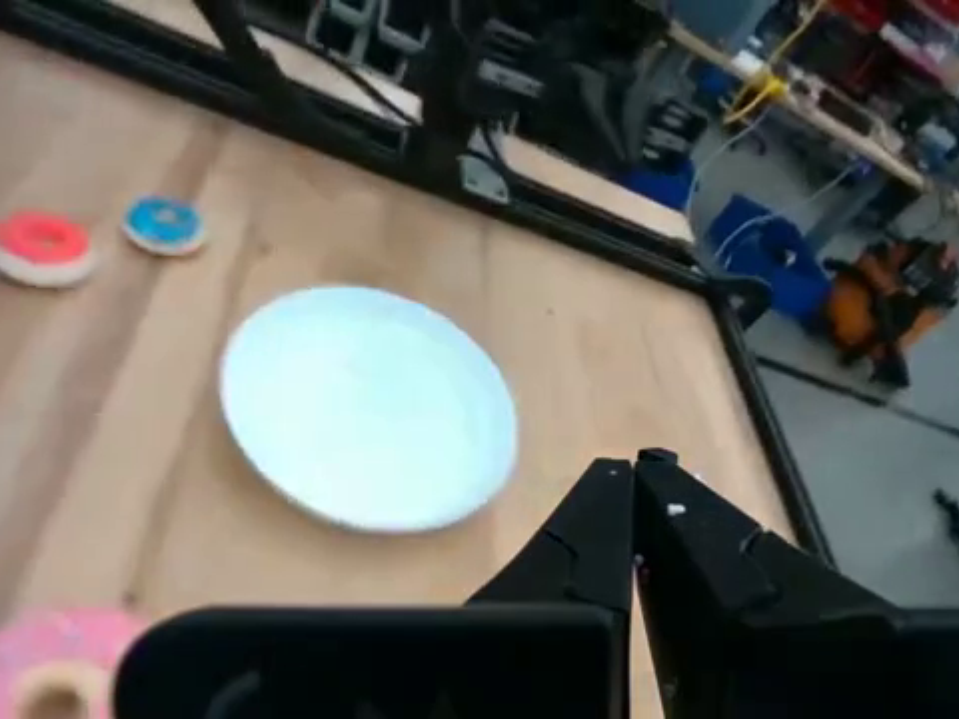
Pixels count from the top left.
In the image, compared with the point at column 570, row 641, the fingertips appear higher.
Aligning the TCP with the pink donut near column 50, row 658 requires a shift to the left.
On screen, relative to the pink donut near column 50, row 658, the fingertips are higher.
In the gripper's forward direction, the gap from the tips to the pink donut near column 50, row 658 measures 4 inches.
